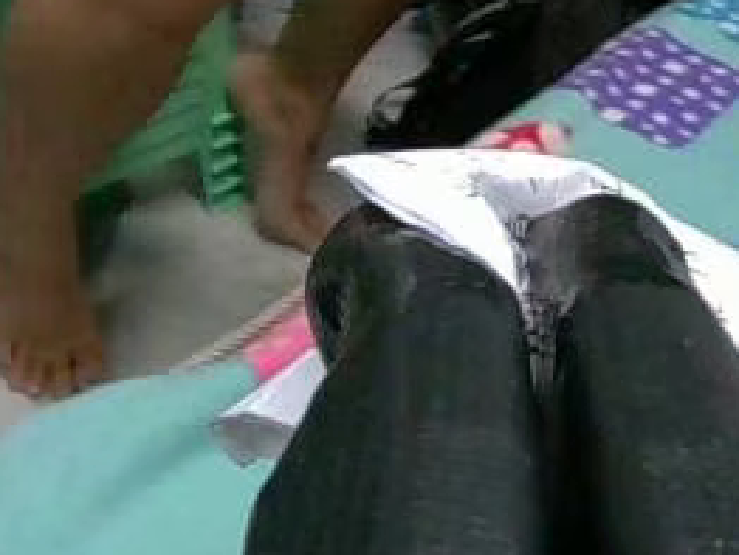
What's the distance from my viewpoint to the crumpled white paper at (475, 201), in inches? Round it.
4 inches from the camera.
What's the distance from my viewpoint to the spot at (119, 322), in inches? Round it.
44 inches from the camera.
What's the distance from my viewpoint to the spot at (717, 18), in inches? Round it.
35 inches from the camera.
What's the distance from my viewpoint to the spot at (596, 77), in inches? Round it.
32 inches from the camera.
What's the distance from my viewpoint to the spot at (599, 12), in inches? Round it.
40 inches from the camera.
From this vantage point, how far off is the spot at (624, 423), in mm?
Estimated at 65 millimetres.
